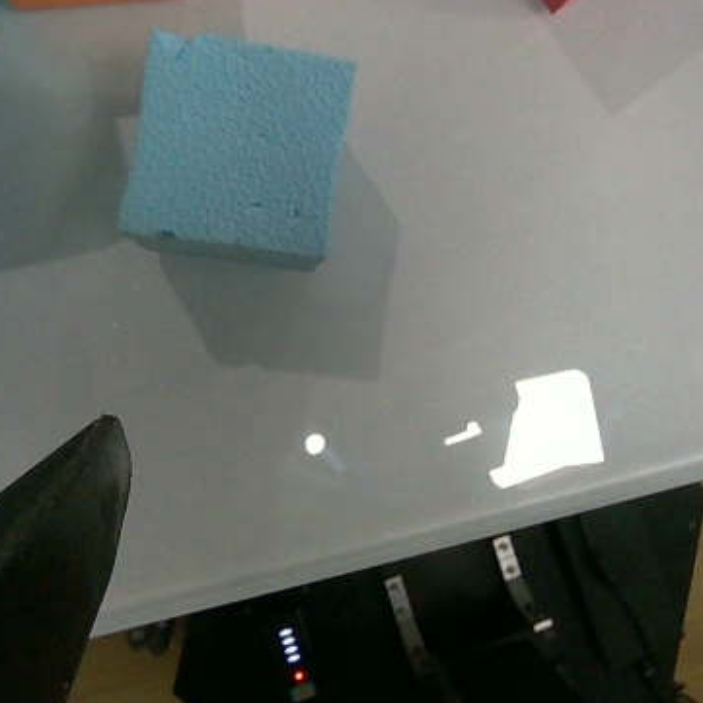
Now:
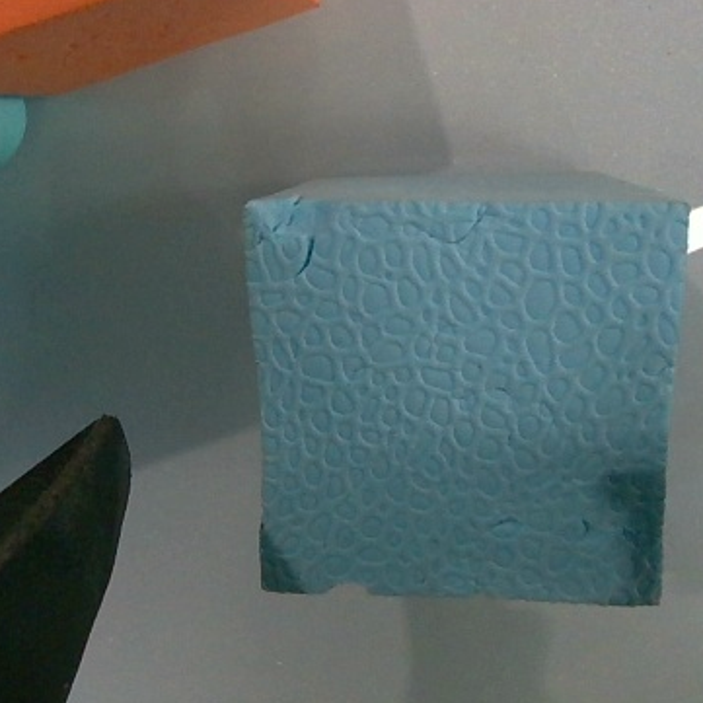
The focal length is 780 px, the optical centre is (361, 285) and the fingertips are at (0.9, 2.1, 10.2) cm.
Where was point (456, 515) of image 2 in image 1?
[231, 198]
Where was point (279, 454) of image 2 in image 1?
[143, 152]
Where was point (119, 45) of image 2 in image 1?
out of view
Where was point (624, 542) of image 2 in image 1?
[312, 221]
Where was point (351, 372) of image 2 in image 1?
[189, 115]
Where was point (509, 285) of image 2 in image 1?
[272, 85]
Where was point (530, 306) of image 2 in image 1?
[280, 96]
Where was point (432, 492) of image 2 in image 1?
[220, 184]
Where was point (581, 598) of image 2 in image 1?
[288, 252]
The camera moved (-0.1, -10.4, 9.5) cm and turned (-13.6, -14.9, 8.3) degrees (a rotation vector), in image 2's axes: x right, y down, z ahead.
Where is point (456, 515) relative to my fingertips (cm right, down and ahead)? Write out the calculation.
Match in image 1: (231, 198)
Lens distortion: small
Corrected for the turn = (231, 198) rotated by (13.6, 14.9, -8.3) degrees = (408, 10)
Disparity in y = 10 - 515 = -505 px
Pixels from centre = 10 - 285 = -275 px
Depth = (focal length * move down - pixels from centre * move ahead) / disparity = (780 * (-10.4) - (-275) * 9.5) / (-505) = (-8112 - (-2612.5)) / (-505) = -5499.5 / (-505) = 10.9 cm
Right of the camera = (x - centre x) * depth / focal length = (456 - 361) * 10.9 / 780 = 1.3 cm
Down from the camera = (y - centre y) * depth / focal length = (515 - 285) * 10.9 / 780 = 3.2 cm
Offset = (right, down, depth) - fingertips = (1.3, 3.2, 10.9) - (0.9, 2.1, 10.2) = (0.4, 1.1, 0.7) cm
If I closed now, would that point be between the fingertips? maybe
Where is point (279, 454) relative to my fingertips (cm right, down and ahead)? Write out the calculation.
Match in image 1: (143, 152)
Lens distortion: small
Corrected for the turn = (143, 152) rotated by (13.6, 14.9, -8.3) degrees = (313, -21)
Disparity in y = -21 - 454 = -475 px
Pixels from centre = -21 - 285 = -306 px
Depth = (focal length * move down - pixels from centre * move ahead) / disparity = (780 * (-10.4) - (-306) * 9.5) / (-475) = (-8112 - (-2907)) / (-475) = -5205 / (-475) = 11.0 cm
Right of the camera = (x - centre x) * depth / focal length = (279 - 361) * 11.0 / 780 = -1.2 cm
Down from the camera = (y - centre y) * depth / focal length = (454 - 285) * 11.0 / 780 = 2.4 cm
Offset = (right, down, depth) - fingertips = (-1.2, 2.4, 11.0) - (0.9, 2.1, 10.2) = (-2.1, 0.3, 0.8) cm
If I closed now, would that point be between the fingertips? maybe
